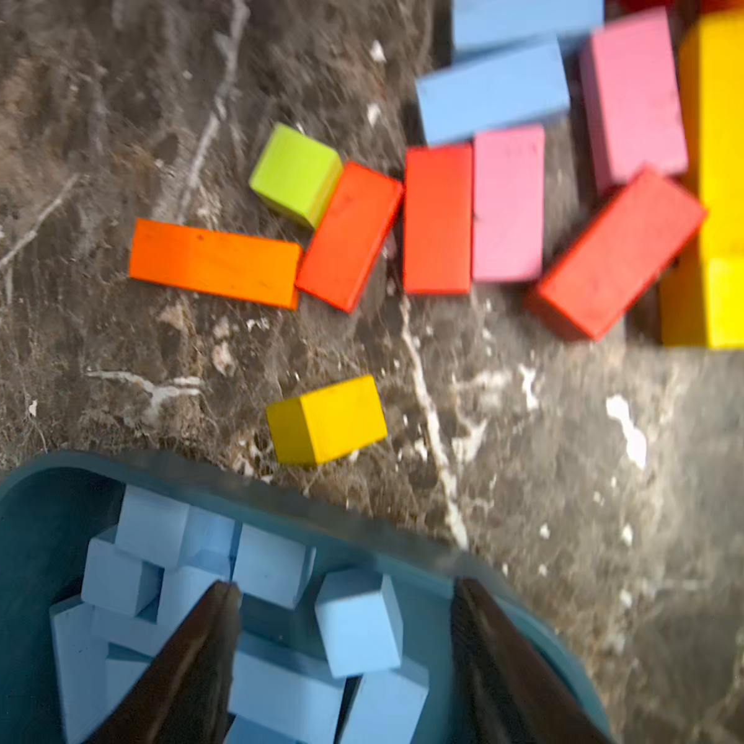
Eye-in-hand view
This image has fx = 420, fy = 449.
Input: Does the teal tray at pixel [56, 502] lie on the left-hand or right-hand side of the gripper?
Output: left
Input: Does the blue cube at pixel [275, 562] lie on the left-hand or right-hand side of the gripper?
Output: left
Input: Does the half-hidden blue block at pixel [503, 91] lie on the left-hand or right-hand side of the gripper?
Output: right
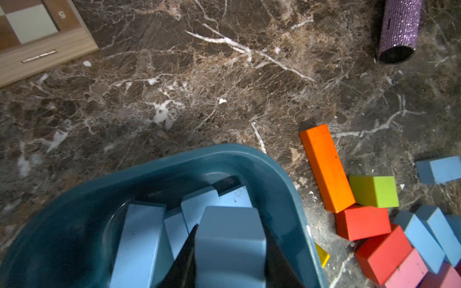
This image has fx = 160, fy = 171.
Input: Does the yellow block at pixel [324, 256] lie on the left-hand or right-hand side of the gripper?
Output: right
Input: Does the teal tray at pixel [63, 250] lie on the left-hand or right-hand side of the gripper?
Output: left
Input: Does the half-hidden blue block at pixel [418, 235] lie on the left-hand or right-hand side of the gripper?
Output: right
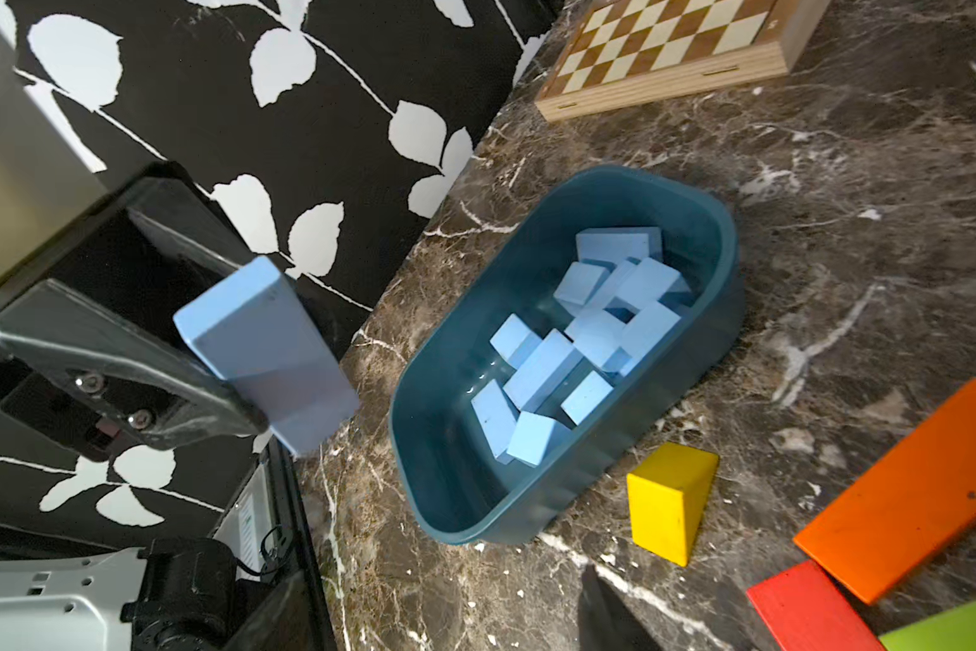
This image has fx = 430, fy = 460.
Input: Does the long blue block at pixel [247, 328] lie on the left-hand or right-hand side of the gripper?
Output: left
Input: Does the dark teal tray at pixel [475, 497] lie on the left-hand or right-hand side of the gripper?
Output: right
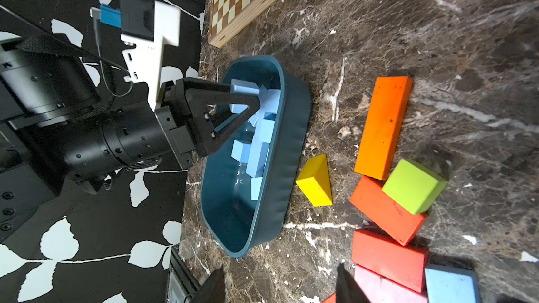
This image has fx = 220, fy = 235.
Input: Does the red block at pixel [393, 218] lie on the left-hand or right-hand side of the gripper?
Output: right
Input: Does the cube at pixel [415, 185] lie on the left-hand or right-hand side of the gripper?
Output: right
